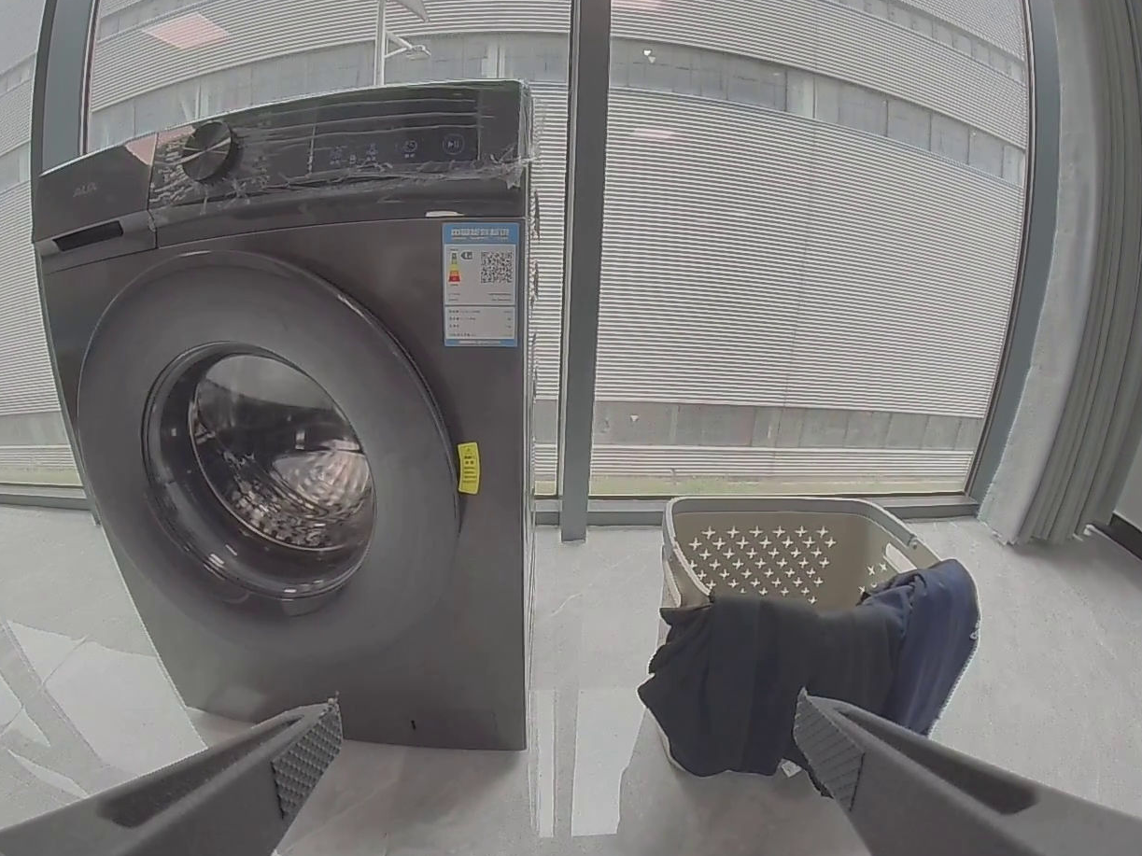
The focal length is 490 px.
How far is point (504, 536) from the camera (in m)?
0.509
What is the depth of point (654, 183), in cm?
106.2
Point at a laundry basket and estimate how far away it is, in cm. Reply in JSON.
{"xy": [797, 548], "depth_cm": 74.6}
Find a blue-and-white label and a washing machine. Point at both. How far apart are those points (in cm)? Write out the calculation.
Blue-and-white label: pixel (480, 254), depth ≈ 39.8 cm
Washing machine: pixel (288, 294), depth ≈ 38.4 cm
Gap in the image plane ≈ 17.5 cm
Depth gap = 39.8 - 38.4 = 1.4 cm
Total distance = √(gap in the image plane² + depth gap²) = √(17.5² + 1.4²) = 17.6 cm
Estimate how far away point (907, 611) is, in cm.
48.6
